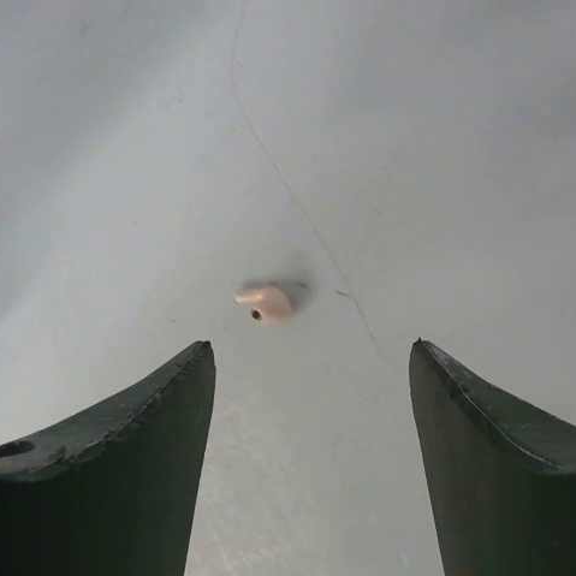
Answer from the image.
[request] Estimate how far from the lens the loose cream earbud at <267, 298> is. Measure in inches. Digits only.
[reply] 9
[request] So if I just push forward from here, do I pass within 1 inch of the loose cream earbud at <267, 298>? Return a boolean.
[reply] false
